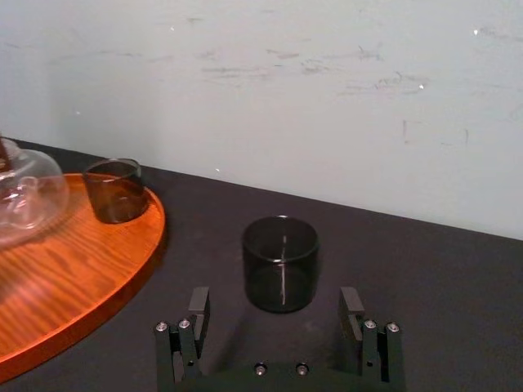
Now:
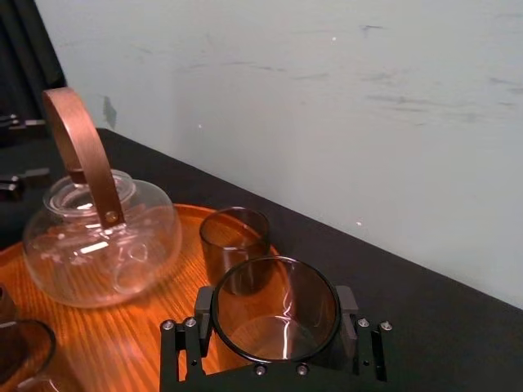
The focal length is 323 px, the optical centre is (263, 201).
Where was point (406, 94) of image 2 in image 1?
[225, 65]
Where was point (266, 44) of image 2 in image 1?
[123, 35]
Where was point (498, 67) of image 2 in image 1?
[269, 43]
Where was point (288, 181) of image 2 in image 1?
[161, 147]
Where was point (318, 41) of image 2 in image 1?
[161, 31]
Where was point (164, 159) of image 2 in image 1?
[46, 149]
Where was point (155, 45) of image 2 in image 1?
[19, 39]
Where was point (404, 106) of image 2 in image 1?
[226, 74]
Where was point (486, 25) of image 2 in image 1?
[257, 17]
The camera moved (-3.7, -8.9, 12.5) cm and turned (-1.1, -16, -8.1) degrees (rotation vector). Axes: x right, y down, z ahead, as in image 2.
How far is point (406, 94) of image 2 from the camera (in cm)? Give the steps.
In image 1: (225, 65)
Lens distortion: small
Without the rotation = (225, 65) rotated by (1.1, 16, 8.1) degrees = (336, 58)
Shift in x = 336 - 406 = -70 px
Pixels from centre = 336 - 263 = 73 px
Depth = (focal length · move right - pixels from centre · move ahead) / shift = (323 · (-3.7) - 73 · 12.5) / (-70) = (-1195.1 - 912.5) / (-70) = -2107.6 / (-70) = 30.1 cm
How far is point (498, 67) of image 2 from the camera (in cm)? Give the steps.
In image 1: (269, 43)
Lens distortion: small
Without the rotation = (269, 43) rotated by (1.1, 16, 8.1) degrees = (387, 35)
Shift in x = 387 - 498 = -111 px
Pixels from centre = 387 - 263 = 124 px
Depth = (focal length · move right - pixels from centre · move ahead) / shift = (323 · (-3.7) - 124 · 12.5) / (-111) = (-1195.1 - 1550) / (-111) = -2745.1 / (-111) = 24.7 cm
